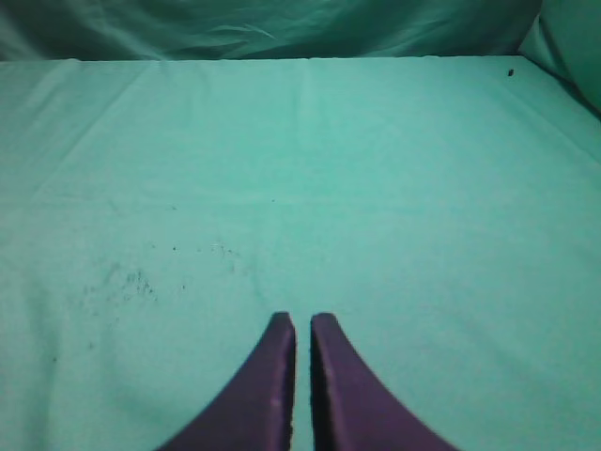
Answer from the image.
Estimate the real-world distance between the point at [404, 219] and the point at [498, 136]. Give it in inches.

6.8 in

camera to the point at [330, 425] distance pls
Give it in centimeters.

7.3 cm

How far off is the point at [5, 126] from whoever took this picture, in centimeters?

54.1 cm

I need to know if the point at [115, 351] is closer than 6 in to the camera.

nope

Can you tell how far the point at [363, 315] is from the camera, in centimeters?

29.8 cm

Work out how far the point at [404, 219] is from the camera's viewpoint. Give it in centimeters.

37.4 cm

